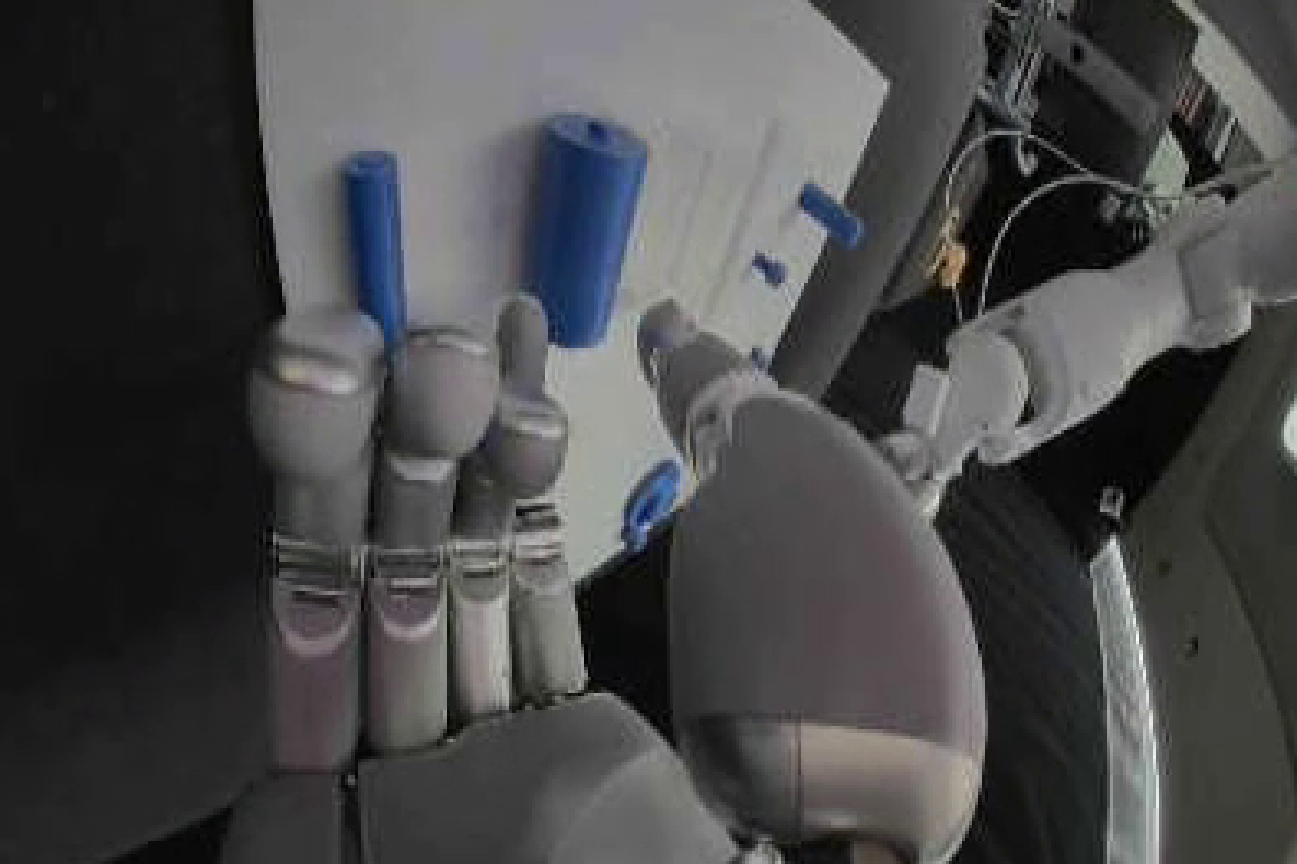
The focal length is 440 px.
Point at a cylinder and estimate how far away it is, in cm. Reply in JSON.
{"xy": [582, 228], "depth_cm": 12.8}
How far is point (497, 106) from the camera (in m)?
0.115
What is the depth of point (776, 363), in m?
0.435
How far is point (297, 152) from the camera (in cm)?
8.8
